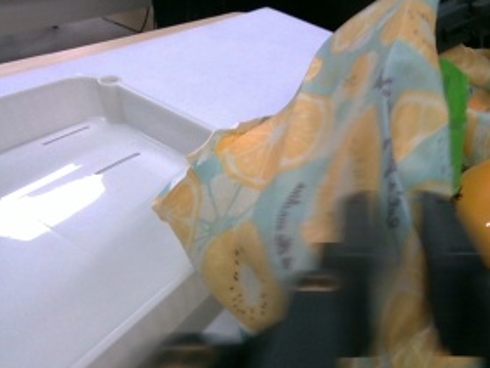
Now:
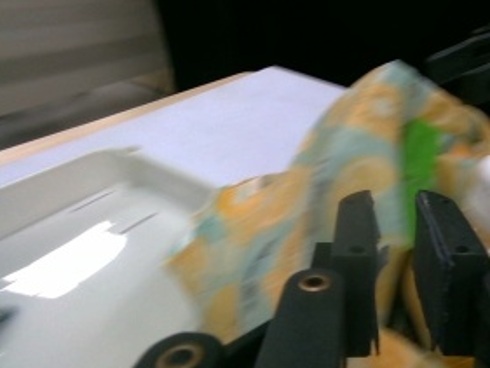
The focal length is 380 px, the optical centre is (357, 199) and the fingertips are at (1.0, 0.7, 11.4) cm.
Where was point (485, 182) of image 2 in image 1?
out of view
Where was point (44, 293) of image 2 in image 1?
[12, 235]
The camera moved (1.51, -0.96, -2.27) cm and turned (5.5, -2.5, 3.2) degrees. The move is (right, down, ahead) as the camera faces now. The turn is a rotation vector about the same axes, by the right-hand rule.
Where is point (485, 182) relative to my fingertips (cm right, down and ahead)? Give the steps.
Match in image 1: out of view, so can't triangulate
Estimated depth ≈ 11.7 cm
Right of the camera = (x - centre x) · depth / focal length = (485 - 357) · 11.7 / 380 = 3.9 cm
Down from the camera = (y - centre y) · depth / focal length = (182 - 199) · 11.7 / 380 = -0.5 cm
From the fingertips = (right, down, depth) - fingertips = (3.9, -0.5, 11.7) - (1.0, 0.7, 11.4) = (2.9, -1.2, 0.3) cm
Is that point where the fingertips would close? maybe
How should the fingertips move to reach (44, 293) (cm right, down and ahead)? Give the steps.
Match in image 1: (12, 235)
Lens distortion: small
With the camera's turn undone = (12, 235) rotated by (-5.5, 2.5, -3.2) degrees = (39, 289)
Parallax in x = 39 - 44 = -5 px, too small to triangulate
Estimated depth ≈ 24.9 cm
Right of the camera ≈ -20.8 cm
Down from the camera ≈ 6.3 cm
From the fingertips = (right, down, depth) - fingertips = (-20.8, 6.3, 24.9) - (1.0, 0.7, 11.4) = (-21.8, 5.6, 13.5) cm
Is that point where the fingertips would close? no
